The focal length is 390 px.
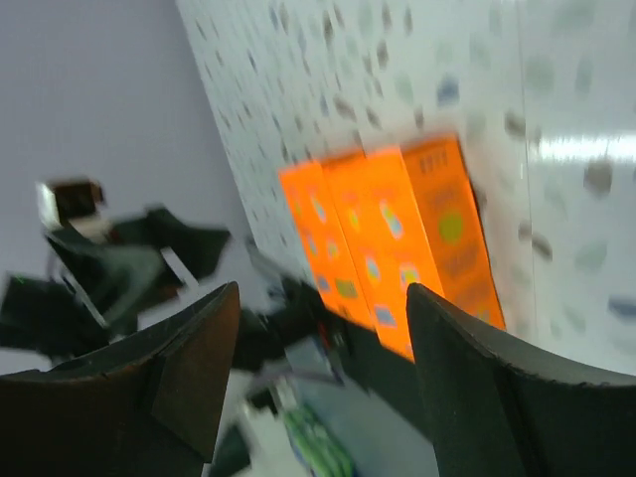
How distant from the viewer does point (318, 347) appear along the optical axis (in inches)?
25.16

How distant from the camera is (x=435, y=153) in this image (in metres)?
0.23

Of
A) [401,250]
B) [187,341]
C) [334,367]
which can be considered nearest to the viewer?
[187,341]

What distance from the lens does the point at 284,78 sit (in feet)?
1.30

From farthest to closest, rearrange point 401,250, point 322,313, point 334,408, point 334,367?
point 334,408
point 334,367
point 322,313
point 401,250

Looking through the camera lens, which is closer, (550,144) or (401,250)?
(550,144)

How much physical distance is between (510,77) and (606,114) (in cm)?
4.8

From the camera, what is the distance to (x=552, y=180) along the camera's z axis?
19.1 centimetres

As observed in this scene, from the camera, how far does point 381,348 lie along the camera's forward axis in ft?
1.43

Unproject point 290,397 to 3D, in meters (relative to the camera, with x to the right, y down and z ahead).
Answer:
(-0.085, 0.366, 0.938)

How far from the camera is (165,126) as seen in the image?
27.23 inches

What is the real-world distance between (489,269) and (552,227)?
5.5 cm

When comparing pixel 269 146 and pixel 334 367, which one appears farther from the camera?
pixel 334 367

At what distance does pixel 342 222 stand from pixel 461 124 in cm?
11.9

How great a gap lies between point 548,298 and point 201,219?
25.98 inches

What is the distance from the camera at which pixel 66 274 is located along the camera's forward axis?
32.7 cm

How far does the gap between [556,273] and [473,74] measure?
0.12 meters

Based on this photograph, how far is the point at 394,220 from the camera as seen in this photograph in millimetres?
246

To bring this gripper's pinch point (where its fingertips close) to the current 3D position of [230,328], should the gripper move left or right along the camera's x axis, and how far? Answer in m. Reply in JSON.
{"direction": "left", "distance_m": 0.031}

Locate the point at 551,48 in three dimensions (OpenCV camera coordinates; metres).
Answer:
(0.098, -0.085, 0.168)

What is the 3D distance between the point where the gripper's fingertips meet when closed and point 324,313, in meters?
0.41

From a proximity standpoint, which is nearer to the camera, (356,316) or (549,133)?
(549,133)

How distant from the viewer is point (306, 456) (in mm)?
788

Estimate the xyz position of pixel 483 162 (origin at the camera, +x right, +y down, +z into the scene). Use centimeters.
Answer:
(9.0, -4.7, 22.2)

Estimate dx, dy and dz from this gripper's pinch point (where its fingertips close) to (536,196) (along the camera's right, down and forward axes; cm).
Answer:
(11.1, -4.3, 5.3)

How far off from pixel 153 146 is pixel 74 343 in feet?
1.34

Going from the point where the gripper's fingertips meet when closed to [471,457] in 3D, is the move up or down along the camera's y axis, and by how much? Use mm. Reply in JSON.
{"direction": "down", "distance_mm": 28}
